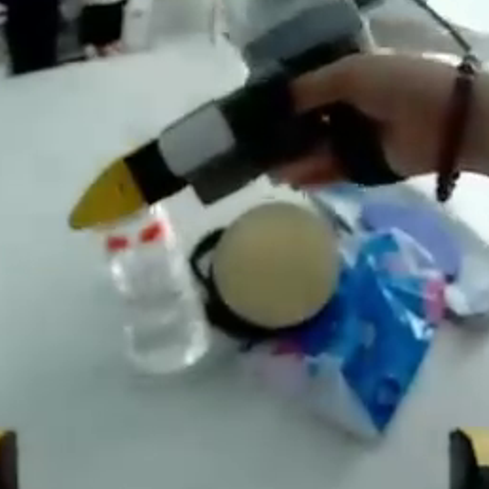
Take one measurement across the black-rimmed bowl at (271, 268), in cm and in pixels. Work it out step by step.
True span: about 7.3 cm
Edges: (249, 211), (290, 329)
Span in pixels = sqrt((290 - 249)^2 + (329 - 211)^2) = 125 px
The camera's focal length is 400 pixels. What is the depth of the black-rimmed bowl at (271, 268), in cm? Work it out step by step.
Distance from the camera = focal length * true span / span in pixels = 400 * 7.3 / 125 = 23.4 cm
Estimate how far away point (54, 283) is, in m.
0.293
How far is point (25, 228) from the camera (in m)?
0.348
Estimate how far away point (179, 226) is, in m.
0.351
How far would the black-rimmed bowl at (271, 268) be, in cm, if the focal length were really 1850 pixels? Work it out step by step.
Distance from the camera = focal length * true span / span in pixels = 1850 * 7.3 / 125 = 108.0 cm
